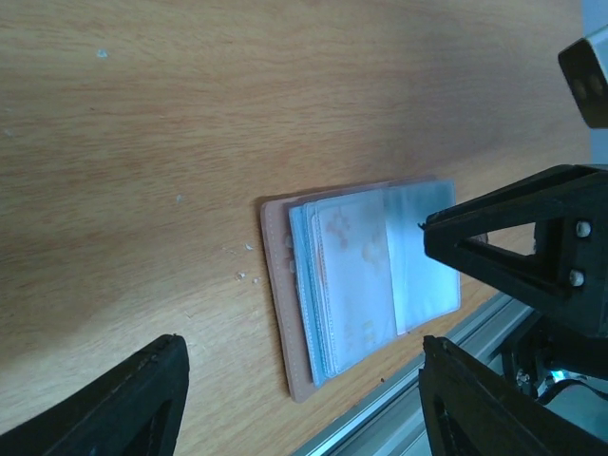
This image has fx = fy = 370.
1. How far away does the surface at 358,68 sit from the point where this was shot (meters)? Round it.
~0.23 meters
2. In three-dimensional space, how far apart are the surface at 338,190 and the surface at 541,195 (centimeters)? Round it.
~10 centimeters
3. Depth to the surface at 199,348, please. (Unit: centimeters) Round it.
~16 centimeters
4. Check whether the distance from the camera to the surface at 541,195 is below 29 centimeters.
yes
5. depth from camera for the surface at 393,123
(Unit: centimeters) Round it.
~25 centimeters
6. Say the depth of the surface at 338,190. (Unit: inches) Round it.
~8 inches
